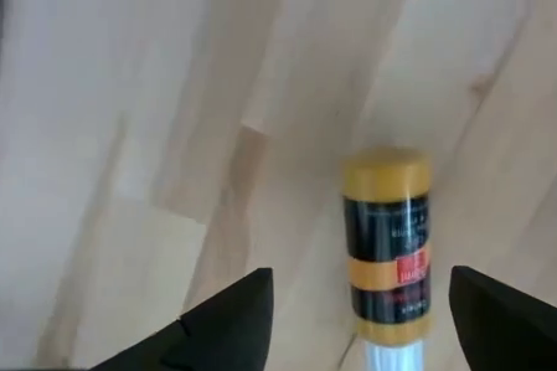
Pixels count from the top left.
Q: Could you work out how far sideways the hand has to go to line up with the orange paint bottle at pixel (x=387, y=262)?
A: 1.0 cm to the right
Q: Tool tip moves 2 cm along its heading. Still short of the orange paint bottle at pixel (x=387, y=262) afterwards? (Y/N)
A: Y
